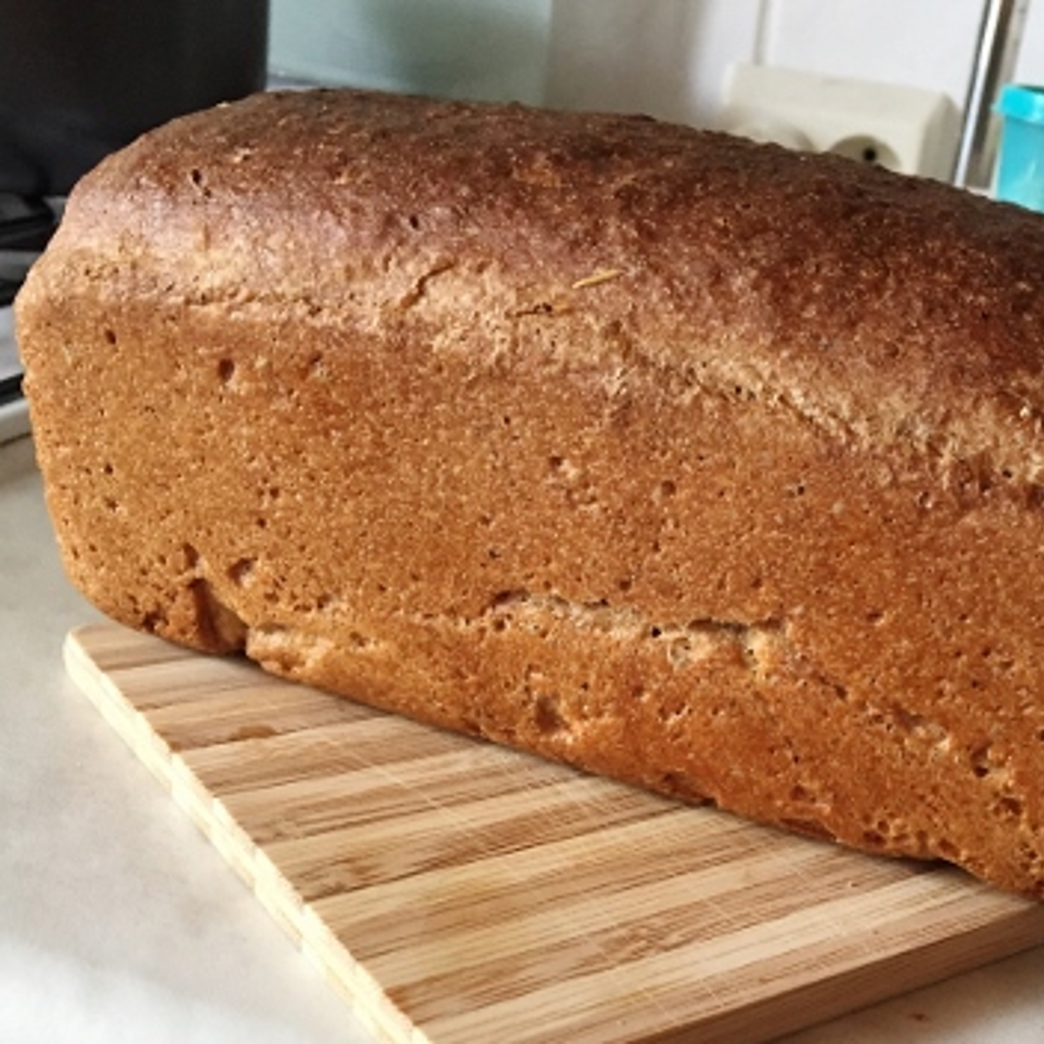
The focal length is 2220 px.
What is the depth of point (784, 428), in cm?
74.5
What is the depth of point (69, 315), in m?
0.81
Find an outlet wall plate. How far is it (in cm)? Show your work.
Position in the image: (843, 117)
Edges: (722, 93), (953, 140)
Apparent size = √((953 - 722)² + (140 - 93)²) = 236 px
Real size ≈ 13.0 cm
Depth = focal length · real size / apparent size = 2220 · 13.0 / 236 = 122.3 cm
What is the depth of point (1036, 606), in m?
0.74
